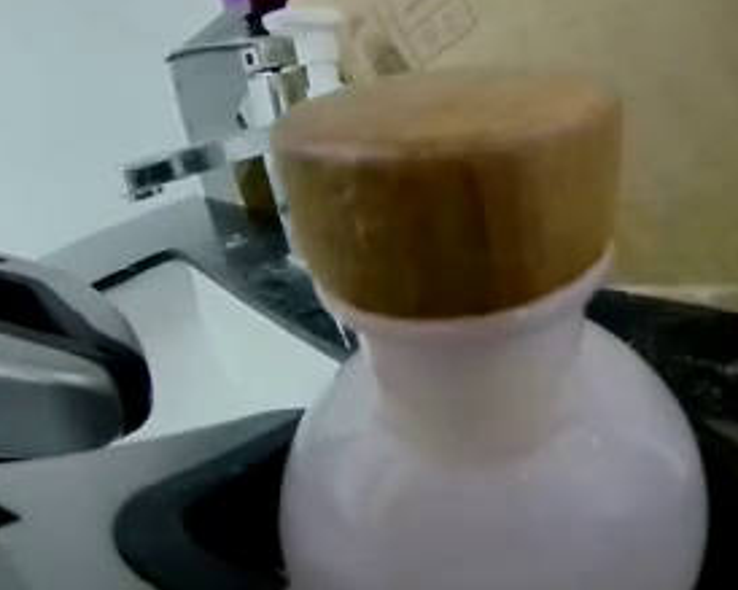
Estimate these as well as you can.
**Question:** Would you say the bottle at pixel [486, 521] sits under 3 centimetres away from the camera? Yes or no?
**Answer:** no

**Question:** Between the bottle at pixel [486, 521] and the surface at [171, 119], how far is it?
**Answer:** 2502 millimetres

